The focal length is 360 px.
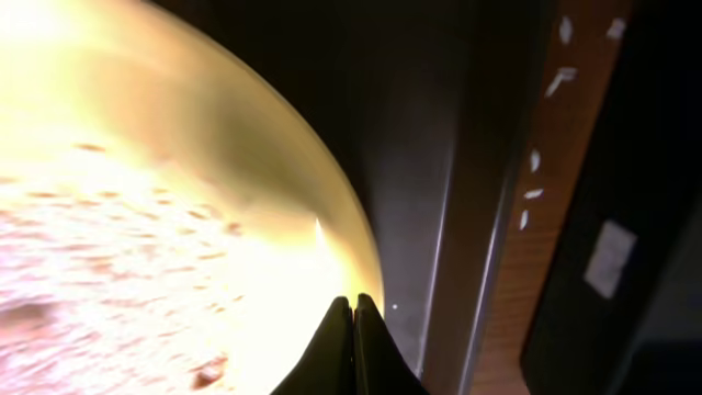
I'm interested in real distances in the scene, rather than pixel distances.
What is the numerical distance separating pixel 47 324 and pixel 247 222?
0.07m

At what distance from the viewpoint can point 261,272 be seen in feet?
0.40

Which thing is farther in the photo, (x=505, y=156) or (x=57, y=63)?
(x=505, y=156)

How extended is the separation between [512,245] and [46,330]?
0.542ft

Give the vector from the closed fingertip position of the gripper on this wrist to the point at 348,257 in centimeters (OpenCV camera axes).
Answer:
(0.0, -1.3, 3.1)

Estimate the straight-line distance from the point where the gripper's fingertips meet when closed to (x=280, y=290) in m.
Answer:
0.04

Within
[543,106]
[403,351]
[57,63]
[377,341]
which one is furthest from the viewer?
[403,351]

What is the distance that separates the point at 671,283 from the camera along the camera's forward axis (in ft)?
0.32

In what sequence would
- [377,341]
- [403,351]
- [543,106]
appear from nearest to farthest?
[377,341] → [543,106] → [403,351]

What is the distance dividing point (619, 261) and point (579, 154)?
39mm

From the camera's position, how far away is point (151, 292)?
0.12m

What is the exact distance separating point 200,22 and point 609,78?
128 mm

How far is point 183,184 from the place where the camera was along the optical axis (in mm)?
108

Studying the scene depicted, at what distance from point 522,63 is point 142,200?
125 mm

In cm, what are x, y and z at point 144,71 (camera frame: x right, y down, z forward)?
(-5.5, -3.4, 9.6)

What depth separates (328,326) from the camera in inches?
2.95

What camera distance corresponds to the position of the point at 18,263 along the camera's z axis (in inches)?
4.22

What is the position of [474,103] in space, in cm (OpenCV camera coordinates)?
(4.0, -2.9, 11.2)

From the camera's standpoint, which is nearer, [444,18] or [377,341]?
[377,341]

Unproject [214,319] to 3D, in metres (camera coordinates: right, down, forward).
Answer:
(-0.047, 0.044, 0.125)

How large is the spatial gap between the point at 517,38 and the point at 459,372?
0.422 ft

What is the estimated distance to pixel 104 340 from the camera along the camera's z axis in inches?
4.75

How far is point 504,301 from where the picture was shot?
0.481 ft

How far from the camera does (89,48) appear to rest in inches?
3.64

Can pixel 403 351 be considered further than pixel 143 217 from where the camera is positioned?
Yes

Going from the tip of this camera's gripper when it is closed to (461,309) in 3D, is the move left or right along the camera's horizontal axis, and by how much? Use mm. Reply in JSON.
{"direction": "right", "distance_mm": 45}

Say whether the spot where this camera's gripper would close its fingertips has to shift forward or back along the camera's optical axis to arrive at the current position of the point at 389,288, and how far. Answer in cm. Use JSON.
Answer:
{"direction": "forward", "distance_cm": 3.8}
